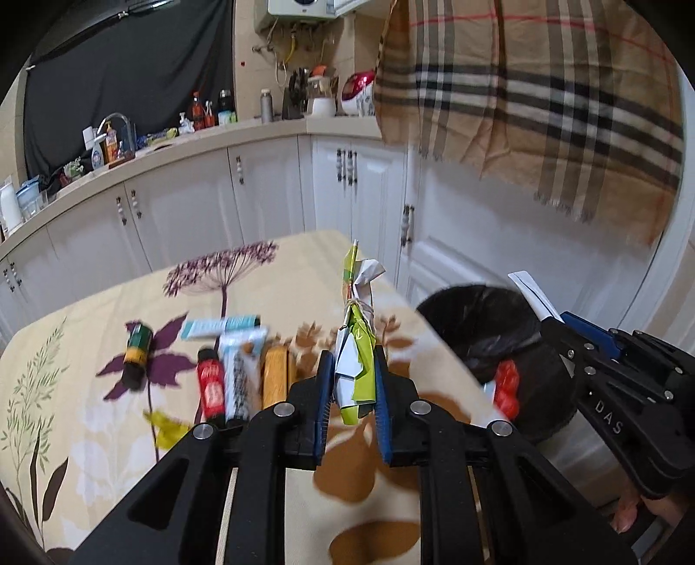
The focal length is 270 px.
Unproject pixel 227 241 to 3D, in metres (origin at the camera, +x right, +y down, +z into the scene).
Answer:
(-0.525, -0.212, 1.035)

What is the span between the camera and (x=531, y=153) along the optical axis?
0.963 ft

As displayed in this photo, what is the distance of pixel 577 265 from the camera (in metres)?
0.327

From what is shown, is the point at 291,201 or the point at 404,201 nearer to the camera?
the point at 404,201

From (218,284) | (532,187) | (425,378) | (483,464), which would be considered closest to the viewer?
(483,464)

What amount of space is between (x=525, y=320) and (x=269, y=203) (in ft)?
3.339

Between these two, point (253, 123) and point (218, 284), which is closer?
point (218, 284)

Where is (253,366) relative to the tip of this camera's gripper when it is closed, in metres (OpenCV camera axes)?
(-0.068, 0.018, 0.043)

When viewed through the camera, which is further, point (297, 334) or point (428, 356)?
point (297, 334)

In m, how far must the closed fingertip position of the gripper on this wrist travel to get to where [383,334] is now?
0.099

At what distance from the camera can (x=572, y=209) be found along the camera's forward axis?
276 millimetres

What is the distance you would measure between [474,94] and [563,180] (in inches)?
8.02

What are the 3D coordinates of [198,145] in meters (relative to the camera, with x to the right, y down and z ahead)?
(-0.551, -0.528, 0.739)

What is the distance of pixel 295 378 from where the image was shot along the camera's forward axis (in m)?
0.176

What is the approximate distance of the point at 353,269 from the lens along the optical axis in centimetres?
14.3

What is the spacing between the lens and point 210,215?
3.065ft

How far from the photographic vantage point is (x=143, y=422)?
14.5 centimetres

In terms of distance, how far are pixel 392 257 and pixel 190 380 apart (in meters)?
0.693

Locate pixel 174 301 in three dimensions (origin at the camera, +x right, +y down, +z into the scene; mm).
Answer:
(-211, 12, 267)

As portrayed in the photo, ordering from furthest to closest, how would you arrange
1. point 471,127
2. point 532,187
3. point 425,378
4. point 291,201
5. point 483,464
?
point 291,201, point 471,127, point 532,187, point 425,378, point 483,464

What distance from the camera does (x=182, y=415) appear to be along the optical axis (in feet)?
0.519

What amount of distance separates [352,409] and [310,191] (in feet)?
3.759

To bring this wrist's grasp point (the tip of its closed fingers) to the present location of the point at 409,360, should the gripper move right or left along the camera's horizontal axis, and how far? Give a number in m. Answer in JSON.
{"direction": "right", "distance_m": 0.047}

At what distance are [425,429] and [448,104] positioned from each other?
0.515m

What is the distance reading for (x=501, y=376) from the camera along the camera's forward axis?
0.345m

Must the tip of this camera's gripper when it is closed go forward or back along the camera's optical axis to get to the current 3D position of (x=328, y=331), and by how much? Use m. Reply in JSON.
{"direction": "forward", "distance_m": 0.101}

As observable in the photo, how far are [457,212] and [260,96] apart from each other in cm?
135.1
